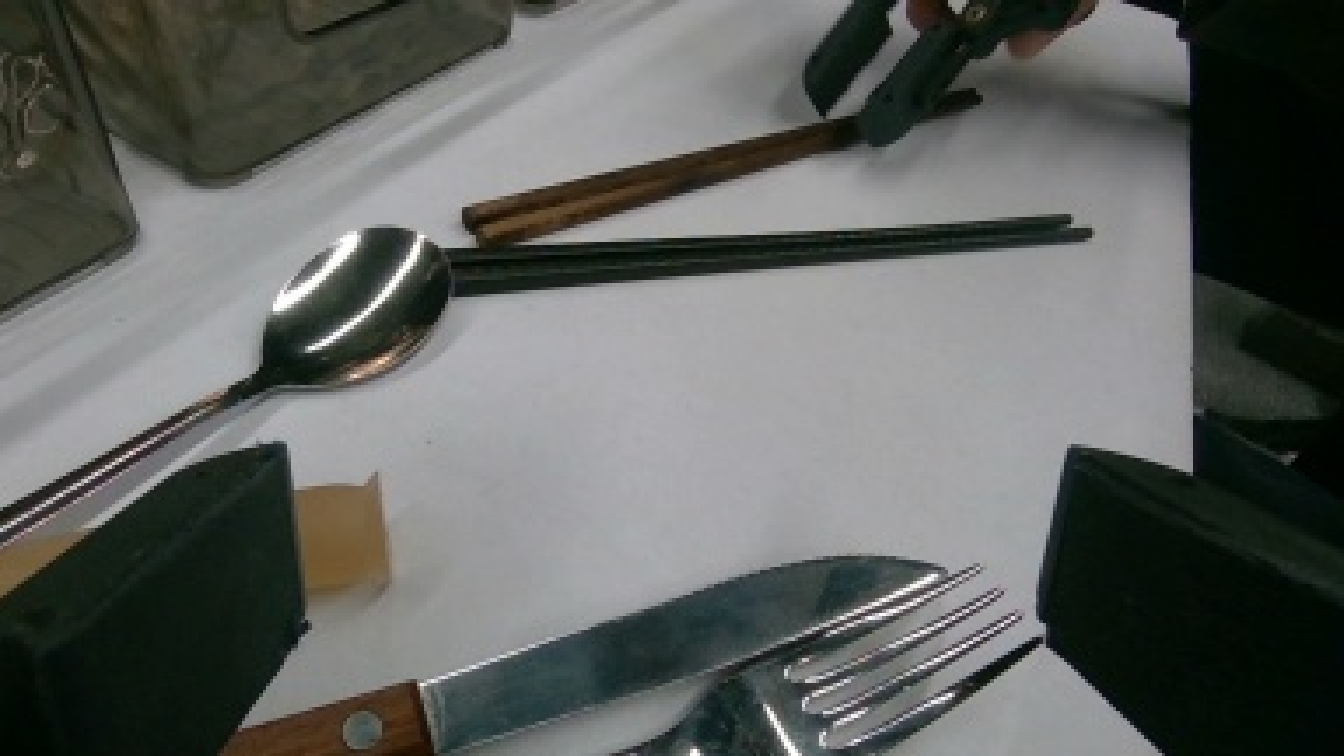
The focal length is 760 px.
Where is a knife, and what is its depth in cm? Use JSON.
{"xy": [348, 743], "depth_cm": 11.8}
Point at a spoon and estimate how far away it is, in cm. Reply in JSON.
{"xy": [358, 309], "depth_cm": 17.6}
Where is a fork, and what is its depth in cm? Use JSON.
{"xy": [785, 726], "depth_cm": 13.2}
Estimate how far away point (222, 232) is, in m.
0.201
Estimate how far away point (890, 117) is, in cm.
26.1
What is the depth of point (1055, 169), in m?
0.301
